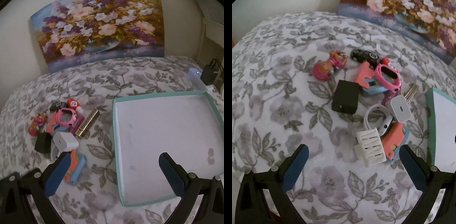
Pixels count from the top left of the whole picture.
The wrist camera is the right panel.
Quick one: is the black box located at x=346, y=97 under 1 inch wide?
(1) Yes (2) No
Answer:
2
Estimate how far from the lens the black box located at x=346, y=97 is.
(1) 1.9 inches (2) 3.6 inches (3) 7.0 inches
Answer:
3
Give me the direct distance from the pink watch located at x=387, y=76 to the black box located at x=346, y=97.
(1) 2.7 inches (2) 4.4 inches
Answer:
2
Can you see whether the pink watch located at x=387, y=76 or the white charger cube located at x=400, y=108 is farther from the camera?
(1) the white charger cube (2) the pink watch
Answer:
2
